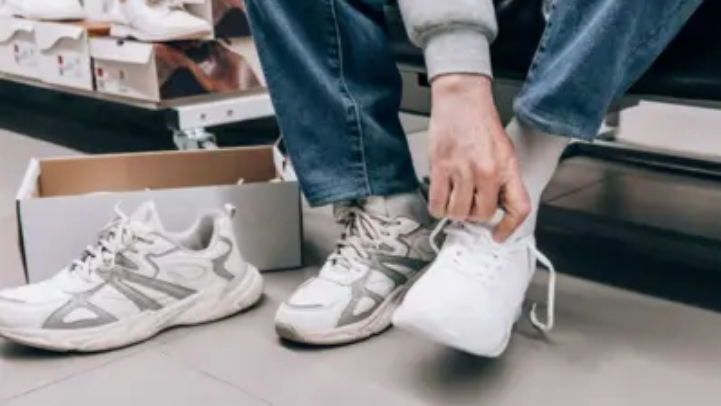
Query: Figure out the length of the cardboard box near column 173, row 191. Answer in a sentence.
Result: The longest side of the cardboard box near column 173, row 191 is approximately 0.37 metres.
Query: I want to know how far the white sock near column 537, row 158 is from the ribbed cuff near column 457, row 53. Answer in a sentence.
Result: distance from the white sock near column 537, row 158 to the ribbed cuff near column 457, row 53 is roughly 0.16 metres
Query: Depth reading at the ribbed cuff near column 457, row 53? Answer in a sentence.
Result: Relative to the camera, the ribbed cuff near column 457, row 53 sits at a depth of 1.40 metres.
Query: Is the cardboard box near column 173, row 191 or is the white sneaker near column 475, row 290 the farther one from the camera? Answer in a sentence.
Result: Of the cardboard box near column 173, row 191 and the white sneaker near column 475, row 290, the one farther from the camera is the cardboard box.
